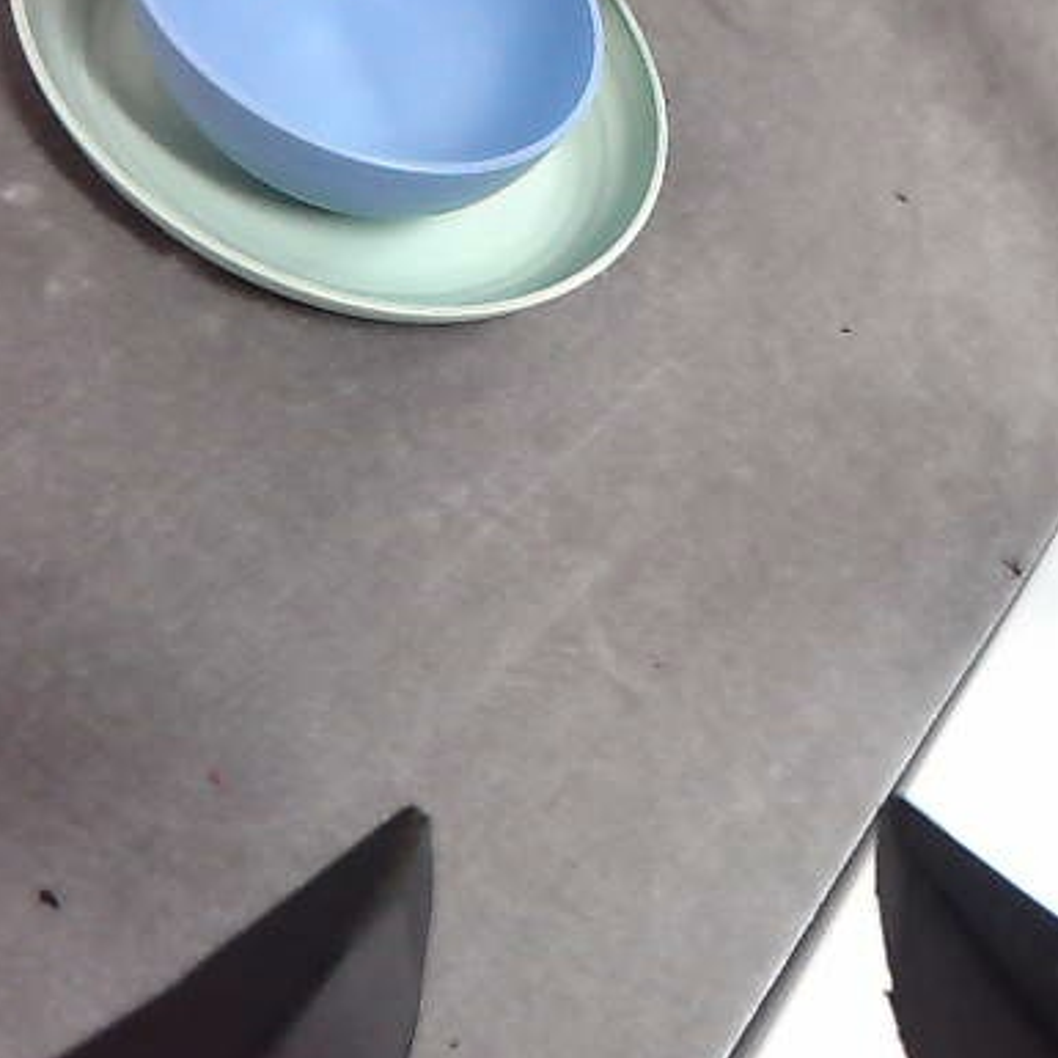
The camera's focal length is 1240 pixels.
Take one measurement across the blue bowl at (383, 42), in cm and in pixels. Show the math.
Real span: about 13.0 cm
Edge pixels: (149, 48), (600, 48)
Apparent span = 600 - 149 = 451 px
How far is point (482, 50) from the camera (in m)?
0.409
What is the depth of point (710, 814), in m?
0.358
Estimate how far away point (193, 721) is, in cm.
30.7
